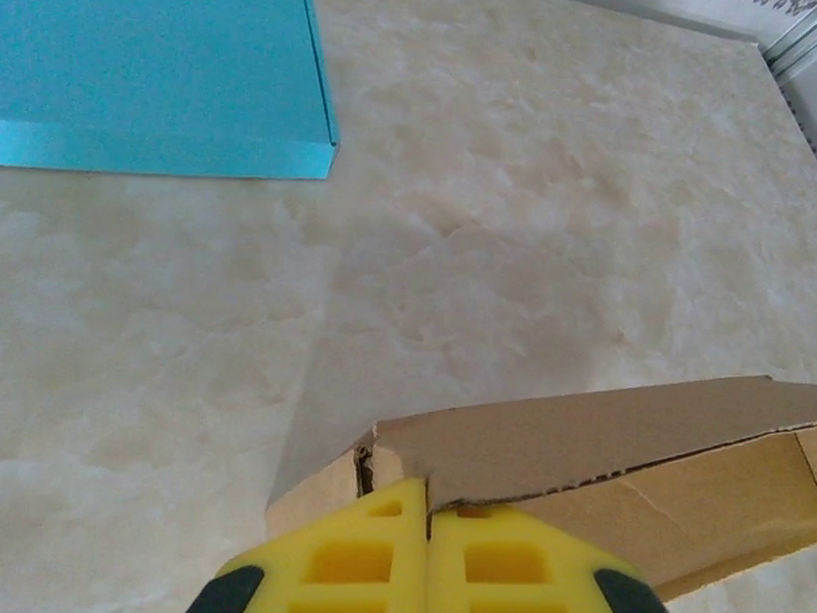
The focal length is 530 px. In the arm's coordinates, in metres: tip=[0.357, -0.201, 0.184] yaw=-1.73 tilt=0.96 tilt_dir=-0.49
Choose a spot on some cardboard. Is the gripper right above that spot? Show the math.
Cardboard: pixel (706, 480)
Going straight down, the gripper lands at: (264, 542)
Error right in the image ≈ 0.097 m
Error up in the image ≈ 0.014 m
Image right, in the arm's axes = (cos(yaw), sin(yaw)) = (cos(-1.73), sin(-1.73)) = (-0.159, -0.987)
Image up, in the arm's axes = (-sin(yaw), cos(yaw)) = (0.987, -0.159)
Move = error right * image right + error up * image up = 0.097 * (-0.159, -0.987) + 0.014 * (0.987, -0.159) = (-0.002, -0.098) m
New position = tip + move = (0.357, -0.201) + (-0.002, -0.098) = (0.355, -0.299) m
Length of the move = sqrt((-0.002)^2 + (-0.098)^2) = 0.098 m
Lined up (within 0.02 m)? 0.098 >= 0.02, so no
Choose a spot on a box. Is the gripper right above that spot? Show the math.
Box: pixel (176, 84)
Going straight down, the gripper lands at: (264, 542)
Error right in the image ≈ -0.077 m
Error up in the image ≈ 0.216 m
Image right, in the arm's axes = (cos(yaw), sin(yaw)) = (cos(-1.73), sin(-1.73)) = (-0.159, -0.987)
Image up, in the arm's axes = (-sin(yaw), cos(yaw)) = (0.987, -0.159)
Move = error right * image right + error up * image up = -0.077 * (-0.159, -0.987) + 0.216 * (0.987, -0.159) = (0.225, 0.042) m
New position = tip + move = (0.357, -0.201) + (0.225, 0.042) = (0.582, -0.159) m
Length of the move = sqrt(0.225^2 + 0.042^2) = 0.229 m
Lined up (within 0.02 m)? 0.229 >= 0.02, so no
